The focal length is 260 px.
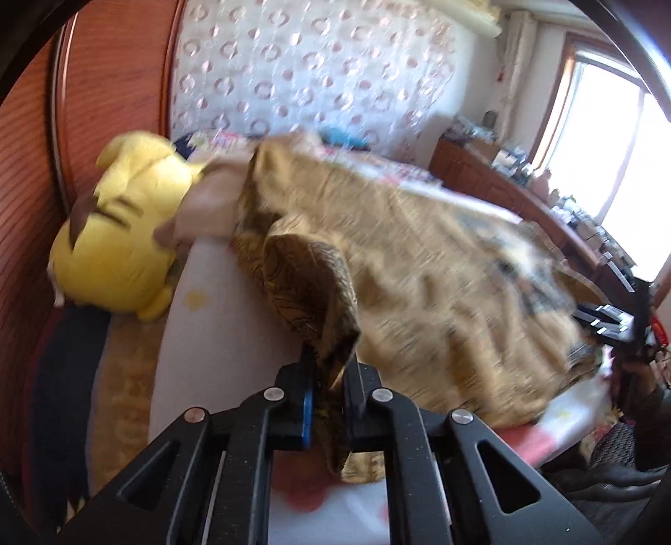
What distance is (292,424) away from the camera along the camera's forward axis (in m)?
0.068

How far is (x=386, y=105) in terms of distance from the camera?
1.637 m

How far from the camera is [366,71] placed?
1.437 metres

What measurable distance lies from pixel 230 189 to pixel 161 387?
7.40 inches

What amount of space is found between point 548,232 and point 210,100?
7.709 feet

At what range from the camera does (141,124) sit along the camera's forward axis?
2.026 ft

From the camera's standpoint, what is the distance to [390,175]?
3.986 ft

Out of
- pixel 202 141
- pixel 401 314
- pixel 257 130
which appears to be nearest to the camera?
pixel 401 314

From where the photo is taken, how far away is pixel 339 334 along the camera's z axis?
3.59 inches

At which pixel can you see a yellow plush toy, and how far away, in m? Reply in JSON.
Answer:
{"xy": [122, 227], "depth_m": 0.286}

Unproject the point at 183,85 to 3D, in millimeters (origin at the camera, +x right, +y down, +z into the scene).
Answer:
(-1059, -1425, 1242)

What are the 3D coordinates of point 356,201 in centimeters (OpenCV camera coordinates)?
(2.8, -8.2, 25.5)

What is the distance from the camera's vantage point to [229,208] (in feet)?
0.684

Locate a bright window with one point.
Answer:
(621,138)

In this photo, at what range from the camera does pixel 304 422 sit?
6.9 centimetres

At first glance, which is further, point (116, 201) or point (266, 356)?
point (116, 201)

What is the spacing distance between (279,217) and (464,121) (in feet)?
7.038

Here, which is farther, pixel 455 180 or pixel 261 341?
pixel 455 180

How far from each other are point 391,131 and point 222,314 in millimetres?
2132
